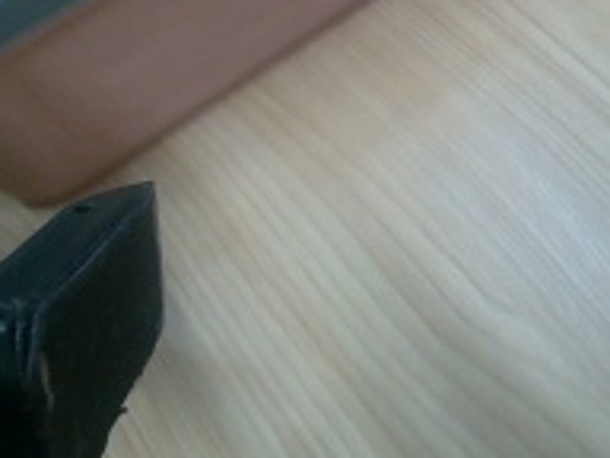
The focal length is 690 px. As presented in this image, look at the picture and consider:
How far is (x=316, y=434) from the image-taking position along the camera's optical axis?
20.2cm

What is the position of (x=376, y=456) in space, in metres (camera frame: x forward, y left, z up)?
(0.193, -0.020, -0.063)

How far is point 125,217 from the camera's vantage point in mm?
85

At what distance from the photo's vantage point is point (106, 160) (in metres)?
0.269

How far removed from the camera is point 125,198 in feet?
0.297

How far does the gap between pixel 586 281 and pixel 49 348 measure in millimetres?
170

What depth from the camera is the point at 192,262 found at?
24.5 cm

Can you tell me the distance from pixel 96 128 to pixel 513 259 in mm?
154

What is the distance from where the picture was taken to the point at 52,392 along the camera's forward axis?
0.226ft

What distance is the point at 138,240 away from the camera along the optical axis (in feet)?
0.287

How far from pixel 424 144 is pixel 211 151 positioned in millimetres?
83

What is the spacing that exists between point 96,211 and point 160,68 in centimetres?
17.5

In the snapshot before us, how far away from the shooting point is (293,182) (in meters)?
0.249

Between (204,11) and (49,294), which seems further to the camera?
(204,11)

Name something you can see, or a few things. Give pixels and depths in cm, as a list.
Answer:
- bin (211, 17): 24.7 cm

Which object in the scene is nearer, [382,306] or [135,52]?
[382,306]

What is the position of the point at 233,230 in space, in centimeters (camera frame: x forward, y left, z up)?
(24.6, 2.5, 0.0)
